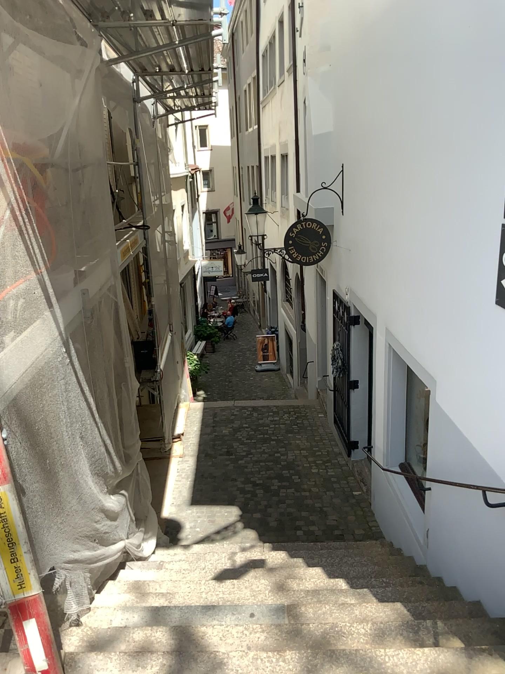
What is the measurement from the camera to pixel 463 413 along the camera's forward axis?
3354mm

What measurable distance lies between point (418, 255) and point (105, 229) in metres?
2.43

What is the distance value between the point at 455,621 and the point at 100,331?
2.90 meters

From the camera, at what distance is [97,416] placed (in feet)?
12.3

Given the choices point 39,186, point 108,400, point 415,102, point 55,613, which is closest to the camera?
point 55,613

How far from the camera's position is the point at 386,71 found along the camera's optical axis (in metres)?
4.50

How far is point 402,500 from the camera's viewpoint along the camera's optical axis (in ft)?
15.6

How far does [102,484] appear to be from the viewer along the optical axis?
12.4 ft

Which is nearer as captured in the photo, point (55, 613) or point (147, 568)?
point (55, 613)

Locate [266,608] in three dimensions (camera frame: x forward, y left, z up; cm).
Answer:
(332, -7, -162)

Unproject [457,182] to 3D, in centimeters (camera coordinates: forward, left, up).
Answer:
(320, -117, 88)

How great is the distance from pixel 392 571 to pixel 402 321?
1897 mm

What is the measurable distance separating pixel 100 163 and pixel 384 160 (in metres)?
2.32

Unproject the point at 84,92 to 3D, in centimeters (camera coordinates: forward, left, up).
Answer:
(331, 100, 144)

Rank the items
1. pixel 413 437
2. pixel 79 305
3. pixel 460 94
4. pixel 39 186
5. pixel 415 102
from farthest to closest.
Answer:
1. pixel 413 437
2. pixel 415 102
3. pixel 79 305
4. pixel 460 94
5. pixel 39 186

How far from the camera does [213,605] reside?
133 inches

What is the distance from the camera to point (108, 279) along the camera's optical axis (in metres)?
4.48

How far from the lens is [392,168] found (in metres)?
4.48

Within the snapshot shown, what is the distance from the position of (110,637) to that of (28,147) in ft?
8.08

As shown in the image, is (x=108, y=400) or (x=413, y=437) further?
(x=413, y=437)

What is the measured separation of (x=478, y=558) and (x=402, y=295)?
6.62 ft

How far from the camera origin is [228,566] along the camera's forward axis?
4.28 metres

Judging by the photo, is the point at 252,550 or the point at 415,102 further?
the point at 252,550
